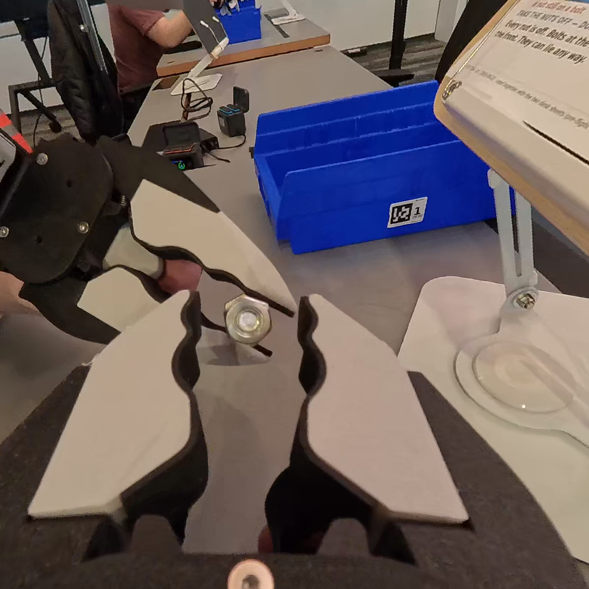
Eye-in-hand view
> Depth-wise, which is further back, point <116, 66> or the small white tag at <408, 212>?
Point <116, 66>
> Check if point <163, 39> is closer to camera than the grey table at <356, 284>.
No
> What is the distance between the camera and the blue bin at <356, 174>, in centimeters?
Approx. 39.2 cm
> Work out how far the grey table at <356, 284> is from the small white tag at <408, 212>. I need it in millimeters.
Approx. 108 mm
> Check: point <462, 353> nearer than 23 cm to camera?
No
